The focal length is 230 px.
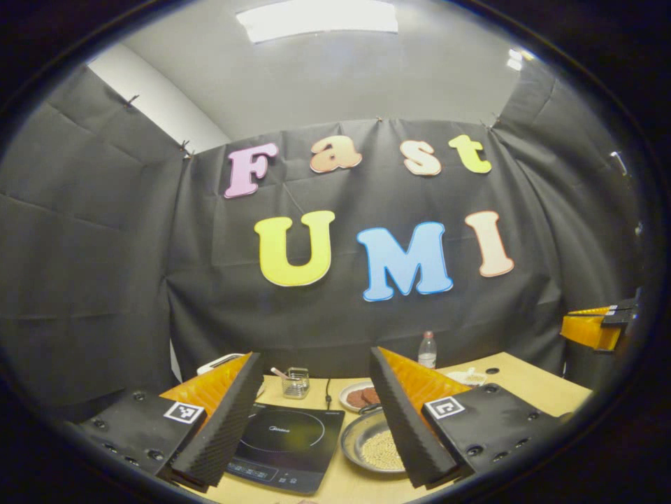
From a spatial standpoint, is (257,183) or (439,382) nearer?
(439,382)

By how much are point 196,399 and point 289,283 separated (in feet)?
2.696

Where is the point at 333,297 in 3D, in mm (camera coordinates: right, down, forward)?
(-5, 202, 867)

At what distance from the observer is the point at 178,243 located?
0.934m

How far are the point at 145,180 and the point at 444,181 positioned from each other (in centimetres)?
159.0

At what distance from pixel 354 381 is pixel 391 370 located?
0.829m

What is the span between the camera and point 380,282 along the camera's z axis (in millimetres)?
870

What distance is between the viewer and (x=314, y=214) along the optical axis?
96.2 cm

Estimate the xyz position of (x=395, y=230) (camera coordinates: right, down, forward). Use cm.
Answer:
(25.8, -10.2, 92.1)

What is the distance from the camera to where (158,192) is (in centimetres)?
93.1

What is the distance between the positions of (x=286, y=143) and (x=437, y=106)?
2403 millimetres

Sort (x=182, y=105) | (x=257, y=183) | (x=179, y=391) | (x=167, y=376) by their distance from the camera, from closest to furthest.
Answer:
(x=179, y=391) < (x=167, y=376) < (x=257, y=183) < (x=182, y=105)

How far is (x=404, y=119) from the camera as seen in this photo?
3.816ft

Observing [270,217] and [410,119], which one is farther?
[410,119]

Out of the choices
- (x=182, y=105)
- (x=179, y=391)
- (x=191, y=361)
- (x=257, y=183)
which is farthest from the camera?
(x=182, y=105)

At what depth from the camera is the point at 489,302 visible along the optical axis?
77.6 centimetres

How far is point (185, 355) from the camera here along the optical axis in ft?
2.590

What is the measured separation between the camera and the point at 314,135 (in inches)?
46.69

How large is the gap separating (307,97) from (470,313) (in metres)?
3.109

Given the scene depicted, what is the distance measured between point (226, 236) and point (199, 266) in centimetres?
21.2

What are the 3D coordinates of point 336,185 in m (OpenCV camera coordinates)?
(0.010, -0.355, 1.019)

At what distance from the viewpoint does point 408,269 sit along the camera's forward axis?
2.859ft

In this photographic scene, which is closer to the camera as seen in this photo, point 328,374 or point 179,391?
point 179,391
